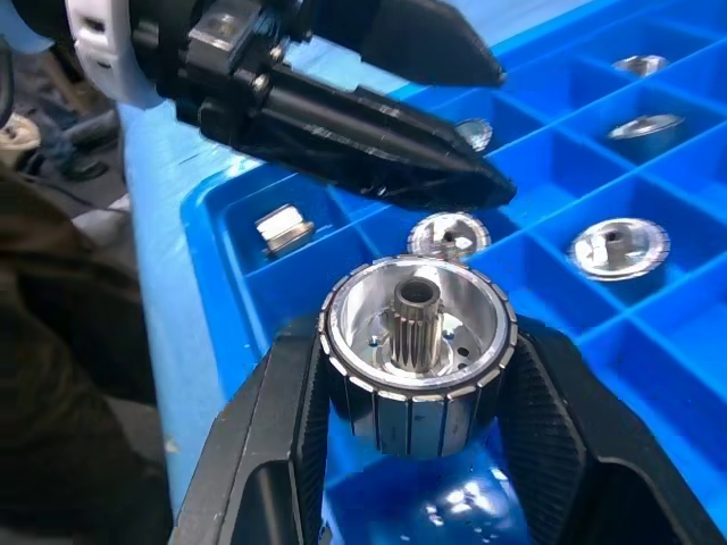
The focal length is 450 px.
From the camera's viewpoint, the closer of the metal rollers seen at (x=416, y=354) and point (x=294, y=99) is the metal rollers seen at (x=416, y=354).
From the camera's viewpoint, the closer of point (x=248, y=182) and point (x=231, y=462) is point (x=231, y=462).
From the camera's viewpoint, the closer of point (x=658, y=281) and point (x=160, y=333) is point (x=658, y=281).
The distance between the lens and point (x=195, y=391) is 20.3 cm.
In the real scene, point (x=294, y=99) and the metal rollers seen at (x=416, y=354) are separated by 6.7 cm, point to point.
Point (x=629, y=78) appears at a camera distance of 22.3 cm.
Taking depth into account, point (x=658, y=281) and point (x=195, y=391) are 19.8 cm apart.
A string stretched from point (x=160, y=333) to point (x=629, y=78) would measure 27.2 cm.
